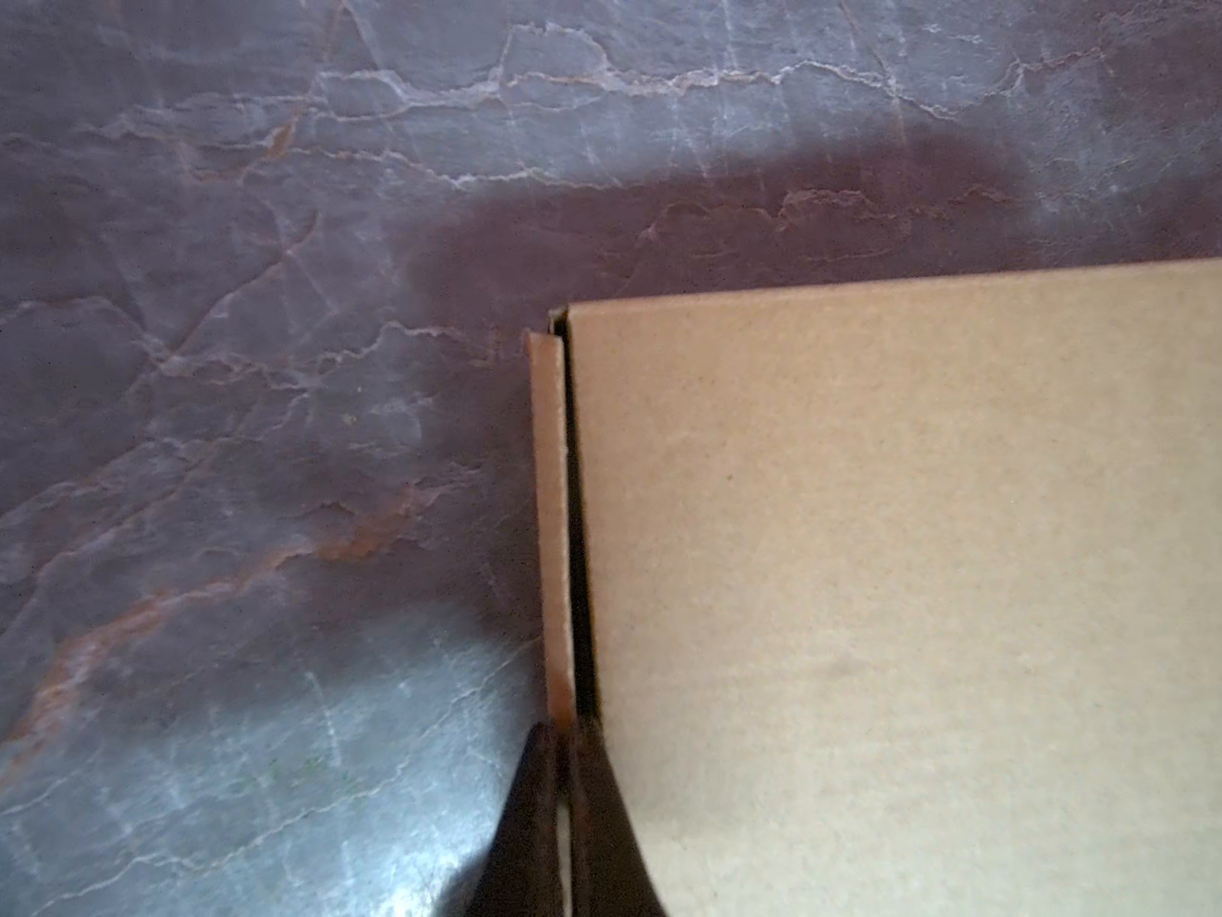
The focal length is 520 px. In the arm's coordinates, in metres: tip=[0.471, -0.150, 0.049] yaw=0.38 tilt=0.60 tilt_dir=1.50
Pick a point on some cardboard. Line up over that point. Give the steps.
Cardboard: at (943, 504)
Where the gripper would land: (513, 678)
Error right in the picture ≈ 0.076 m
Error up in the picture ≈ 0.042 m
Picture right, in the arm's axes = (cos(yaw), sin(yaw)) = (cos(0.38), sin(0.38)) = (0.929, 0.371)
Picture up, in the arm's axes = (-sin(yaw), cos(yaw)) = (-0.371, 0.929)
Move = error right · picture right + error up · picture up = 0.076 · (0.929, 0.371) + 0.042 · (-0.371, 0.929) = (0.055, 0.067) m
Target = tip + move = (0.471, -0.150) + (0.055, 0.067) = (0.526, -0.083) m
Length of the move = √(0.055² + 0.067²) = 0.087 m
Lined up to begin with (within 0.02 m)? 0.087 ≥ 0.02, so no
